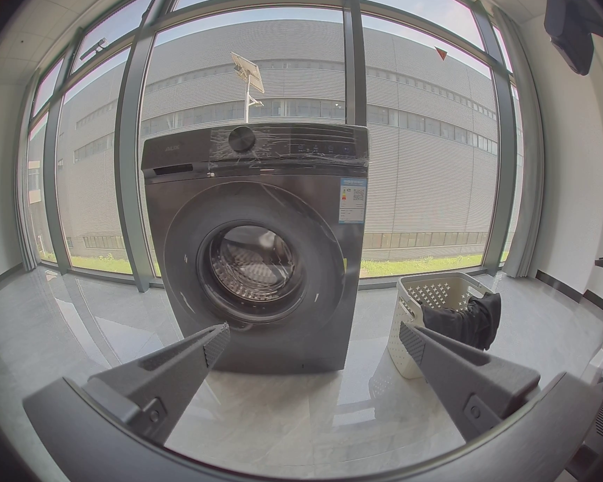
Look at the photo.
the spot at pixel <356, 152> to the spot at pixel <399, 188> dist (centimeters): 86
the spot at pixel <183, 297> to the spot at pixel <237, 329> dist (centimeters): 19
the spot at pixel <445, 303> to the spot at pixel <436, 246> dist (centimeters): 69
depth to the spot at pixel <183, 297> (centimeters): 46
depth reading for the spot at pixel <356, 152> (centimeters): 38
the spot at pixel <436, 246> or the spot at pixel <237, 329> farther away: spot at pixel <436, 246>
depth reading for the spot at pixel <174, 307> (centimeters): 50
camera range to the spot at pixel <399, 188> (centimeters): 105
